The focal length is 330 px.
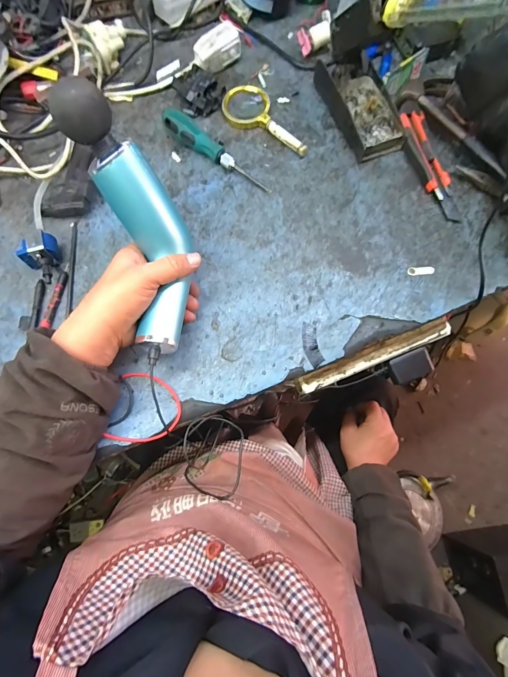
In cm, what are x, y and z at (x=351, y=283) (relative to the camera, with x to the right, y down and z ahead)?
(12.4, -6.8, 43.1)

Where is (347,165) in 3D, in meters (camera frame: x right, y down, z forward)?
(0.132, -0.244, 0.489)

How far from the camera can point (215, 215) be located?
455 millimetres

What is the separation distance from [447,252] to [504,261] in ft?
0.244

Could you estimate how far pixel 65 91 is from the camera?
277mm

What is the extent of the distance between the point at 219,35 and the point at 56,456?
60.5cm

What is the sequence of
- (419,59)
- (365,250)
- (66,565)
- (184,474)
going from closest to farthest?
(66,565) → (184,474) → (365,250) → (419,59)

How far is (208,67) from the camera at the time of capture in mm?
517

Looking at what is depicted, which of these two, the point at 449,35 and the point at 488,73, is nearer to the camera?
the point at 488,73

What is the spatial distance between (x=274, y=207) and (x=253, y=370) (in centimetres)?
22.9

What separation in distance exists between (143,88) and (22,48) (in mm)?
188

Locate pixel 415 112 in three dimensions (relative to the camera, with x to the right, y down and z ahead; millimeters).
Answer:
(230, -322, 499)

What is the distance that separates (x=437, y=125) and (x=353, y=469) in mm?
545

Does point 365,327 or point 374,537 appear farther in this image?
point 374,537

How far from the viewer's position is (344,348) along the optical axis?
1.330 ft

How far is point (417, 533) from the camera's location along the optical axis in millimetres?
452

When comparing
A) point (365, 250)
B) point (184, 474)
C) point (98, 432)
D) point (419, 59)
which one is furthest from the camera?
point (419, 59)

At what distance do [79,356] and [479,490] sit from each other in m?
1.327

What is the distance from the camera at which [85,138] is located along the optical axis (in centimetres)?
30.1

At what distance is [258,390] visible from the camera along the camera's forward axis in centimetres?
38.4

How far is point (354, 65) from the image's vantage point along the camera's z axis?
502mm

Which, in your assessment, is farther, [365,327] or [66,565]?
[365,327]

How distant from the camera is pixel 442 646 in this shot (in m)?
0.273
